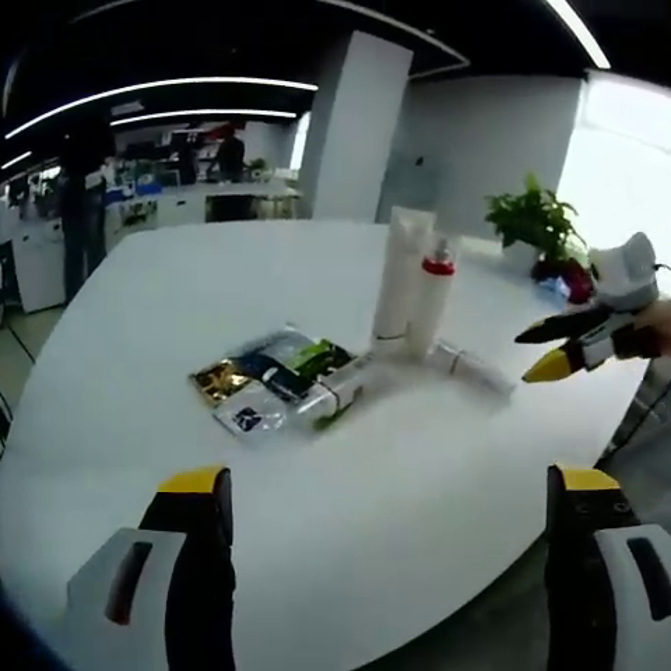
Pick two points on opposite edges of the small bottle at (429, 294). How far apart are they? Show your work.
Actual span: about 15.7 cm
Edge pixels: (413, 357), (445, 239)
Apparent span = sqrt((445 - 413)^2 + (357 - 239)^2) = 122 px
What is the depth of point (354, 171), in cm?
246.3
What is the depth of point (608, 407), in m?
0.376
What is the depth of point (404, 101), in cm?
276.4
